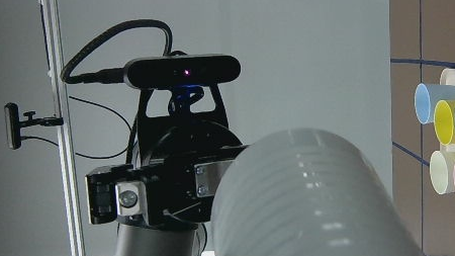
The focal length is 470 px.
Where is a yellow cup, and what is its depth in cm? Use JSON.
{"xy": [445, 108], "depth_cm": 79.3}
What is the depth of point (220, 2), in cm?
203.7
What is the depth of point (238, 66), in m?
0.371
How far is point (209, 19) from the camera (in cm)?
204.6
